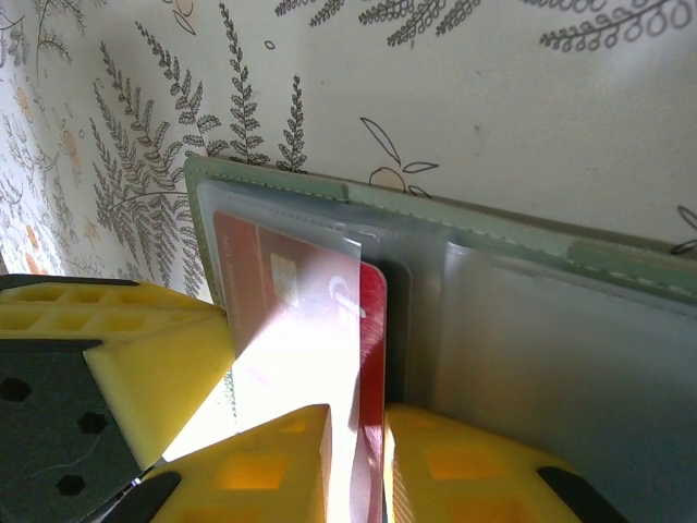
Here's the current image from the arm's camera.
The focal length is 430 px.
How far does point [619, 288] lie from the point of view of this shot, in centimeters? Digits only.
5.8
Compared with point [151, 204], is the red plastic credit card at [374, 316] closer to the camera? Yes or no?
yes
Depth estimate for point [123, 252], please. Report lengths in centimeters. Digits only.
19.2
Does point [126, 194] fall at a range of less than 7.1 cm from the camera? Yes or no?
no
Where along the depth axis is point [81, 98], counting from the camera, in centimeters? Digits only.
16.8
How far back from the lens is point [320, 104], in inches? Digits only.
3.4
